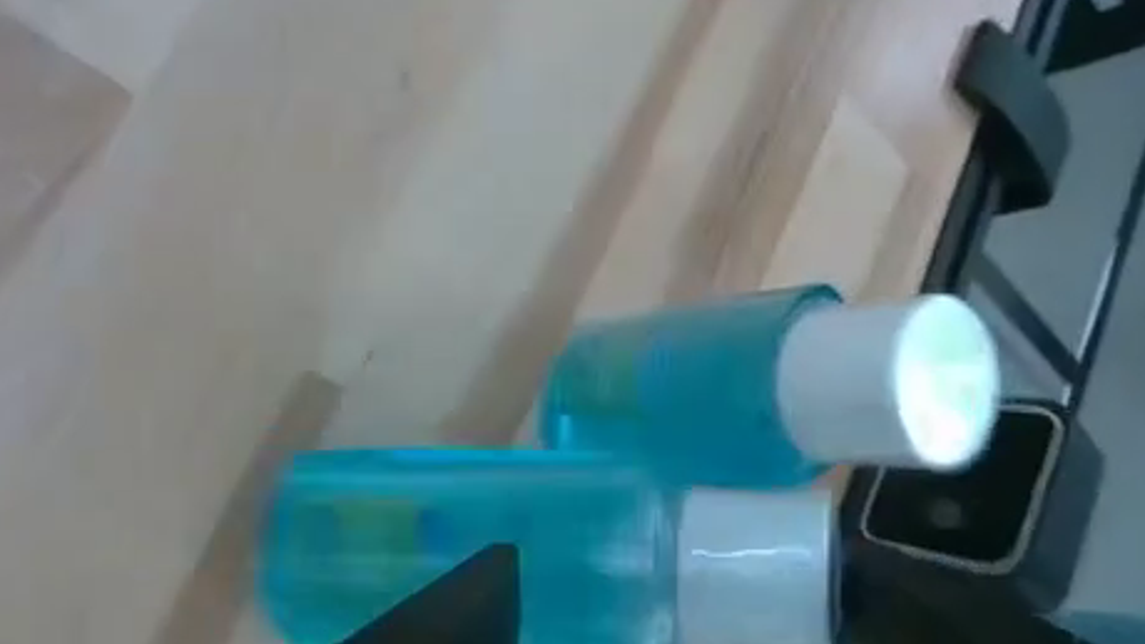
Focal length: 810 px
A curtain is lowered over the photo from its top edge. Which of the white cap near (887, 366) or the blue bottle near (382, 515) gets covered first? the white cap
Which way would a fan aimed from the white cap near (887, 366) at the blue bottle near (382, 515) push the air, right or left as seen by the camera? left
Tapping the blue bottle near (382, 515) on its left side as the camera sees it: will that move the blue bottle near (382, 515) away from the white cap near (887, 366)? no
